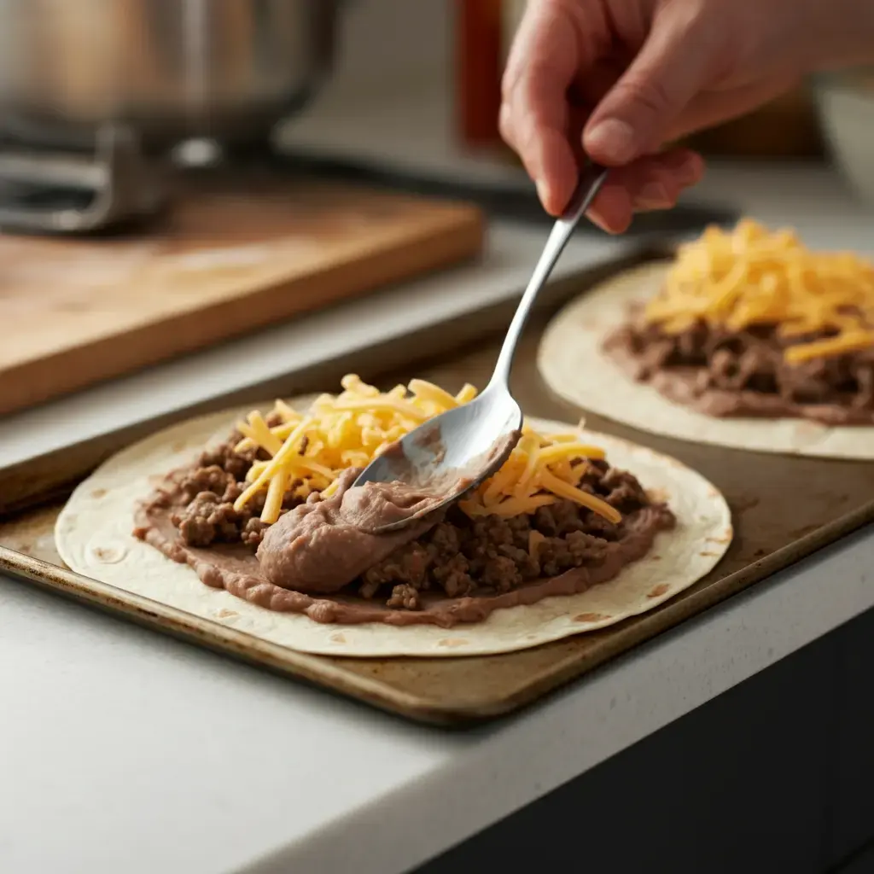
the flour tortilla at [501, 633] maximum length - 7.6 inches
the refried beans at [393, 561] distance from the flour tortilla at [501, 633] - 1.7 inches
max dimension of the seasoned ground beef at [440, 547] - 5.1 inches
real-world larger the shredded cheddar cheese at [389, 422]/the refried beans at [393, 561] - the refried beans
